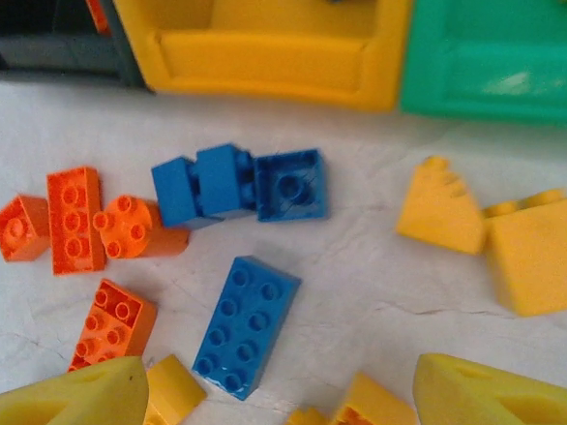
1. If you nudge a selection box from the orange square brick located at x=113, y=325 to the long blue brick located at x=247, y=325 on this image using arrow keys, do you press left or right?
right
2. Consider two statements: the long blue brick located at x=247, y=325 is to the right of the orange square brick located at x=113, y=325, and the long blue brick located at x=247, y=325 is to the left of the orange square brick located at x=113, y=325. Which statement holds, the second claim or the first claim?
the first claim
